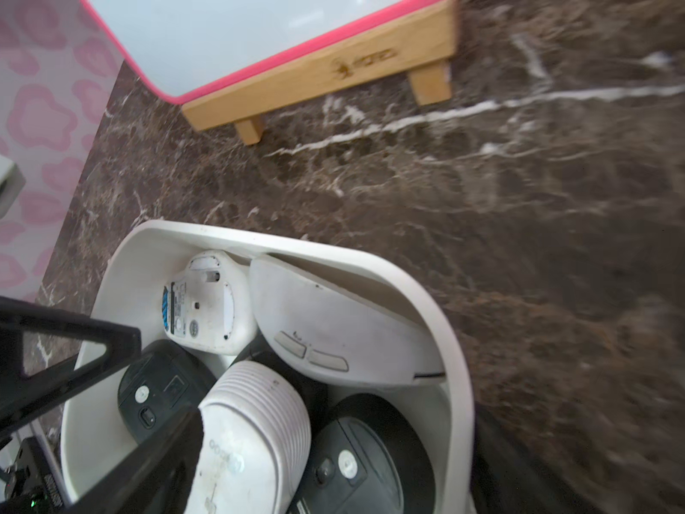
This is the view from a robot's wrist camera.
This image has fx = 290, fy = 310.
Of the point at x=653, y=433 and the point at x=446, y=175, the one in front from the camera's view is the point at x=653, y=433.
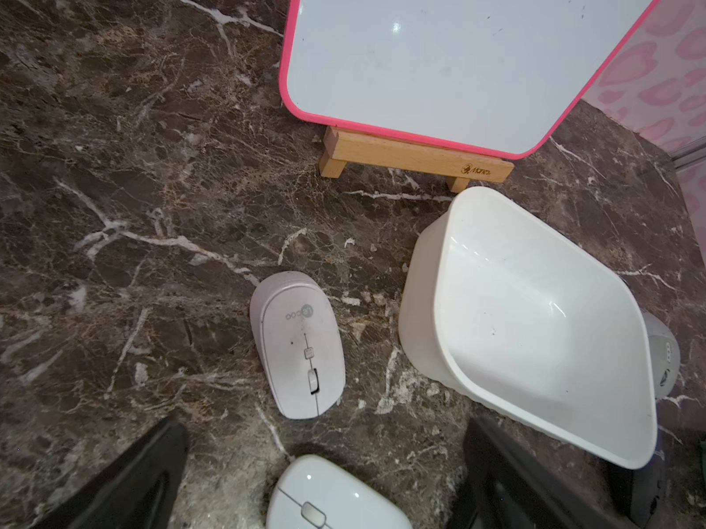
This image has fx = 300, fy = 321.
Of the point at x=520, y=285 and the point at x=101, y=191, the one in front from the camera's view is the point at x=101, y=191.
